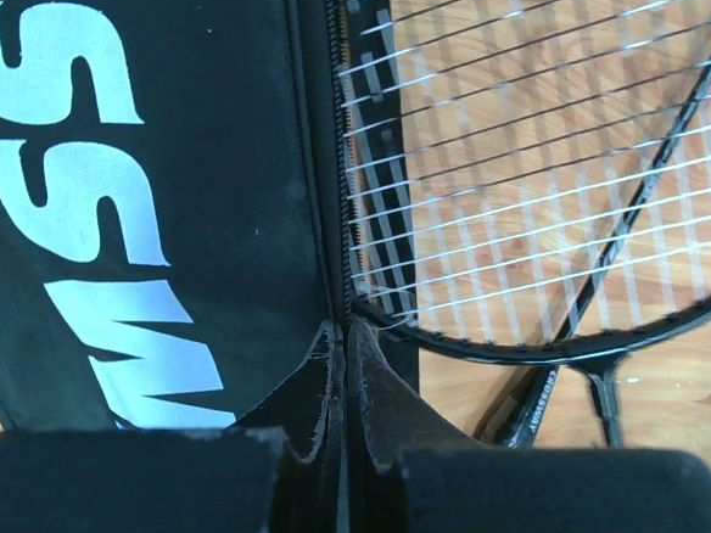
### Tell me the distance between the camera and the spot at pixel (300,326). [centimetres] A rough figure will do. Leave out the unit.
21

### What distance is the spot at pixel (536,225) from the camera at (centimetres)? A rough figure will do. Leave out the unit.
26

### From where the camera sits, does the spot at pixel (384,95) lie nearer than the spot at pixel (14,123)?
No.

### What distance is the spot at pixel (438,275) from the camera at (centimetres)? A rough figure will do. Leave out the unit.
25

### Between the spot at pixel (508,467) and the spot at pixel (442,164), which is nearer the lens?
spot at pixel (508,467)

### If you measured straight from the spot at pixel (536,225) to the spot at pixel (14,123) with a ruler, what would you get (centimetres)? A rough figure will do. Leave out the unit.
23

### Compute the norm of the vector from the spot at pixel (438,275) to the spot at pixel (508,467). [centimetres] A rough figure will do. Leave out the unit.
22

